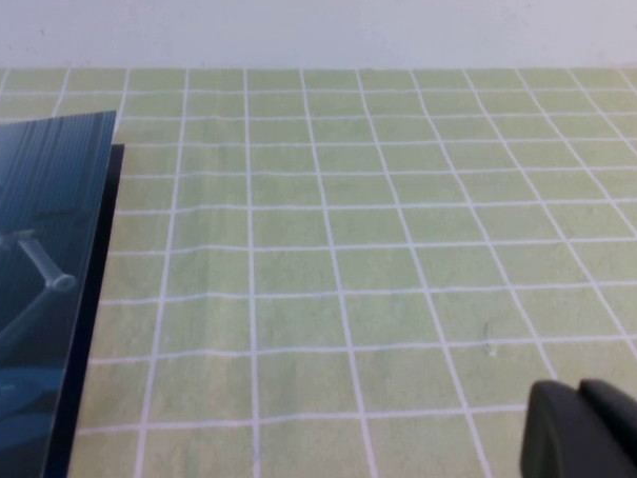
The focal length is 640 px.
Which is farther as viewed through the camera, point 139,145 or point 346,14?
point 346,14

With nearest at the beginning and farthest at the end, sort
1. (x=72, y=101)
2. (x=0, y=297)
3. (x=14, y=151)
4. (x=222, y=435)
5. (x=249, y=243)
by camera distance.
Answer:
(x=222, y=435) → (x=0, y=297) → (x=249, y=243) → (x=14, y=151) → (x=72, y=101)

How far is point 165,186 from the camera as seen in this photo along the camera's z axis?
418mm

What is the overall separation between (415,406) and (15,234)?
0.234m

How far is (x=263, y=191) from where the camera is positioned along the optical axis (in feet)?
1.377

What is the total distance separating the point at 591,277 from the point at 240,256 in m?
0.202

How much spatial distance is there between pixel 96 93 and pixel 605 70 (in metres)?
0.451

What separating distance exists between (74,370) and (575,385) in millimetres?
236

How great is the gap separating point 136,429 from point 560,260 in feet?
0.836

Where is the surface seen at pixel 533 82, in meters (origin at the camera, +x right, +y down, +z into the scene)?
(0.188, -0.137, 0.567)

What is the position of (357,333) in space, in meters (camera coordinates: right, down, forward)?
(0.020, 0.048, 0.325)

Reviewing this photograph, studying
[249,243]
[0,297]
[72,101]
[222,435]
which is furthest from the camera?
[72,101]

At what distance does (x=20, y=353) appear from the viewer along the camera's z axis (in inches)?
11.47

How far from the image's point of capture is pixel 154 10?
1.719ft

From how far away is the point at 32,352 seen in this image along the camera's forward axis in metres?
0.292

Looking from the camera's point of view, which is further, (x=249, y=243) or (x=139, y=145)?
(x=139, y=145)

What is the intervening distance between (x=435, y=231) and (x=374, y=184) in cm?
6.0

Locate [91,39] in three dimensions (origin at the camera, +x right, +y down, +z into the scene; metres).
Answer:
(-0.186, -0.164, 0.533)

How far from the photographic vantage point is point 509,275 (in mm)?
366

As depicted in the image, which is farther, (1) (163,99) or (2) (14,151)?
(1) (163,99)

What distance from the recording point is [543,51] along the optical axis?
0.584 meters

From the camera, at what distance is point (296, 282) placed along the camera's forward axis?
0.352 m

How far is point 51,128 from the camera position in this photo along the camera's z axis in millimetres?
445
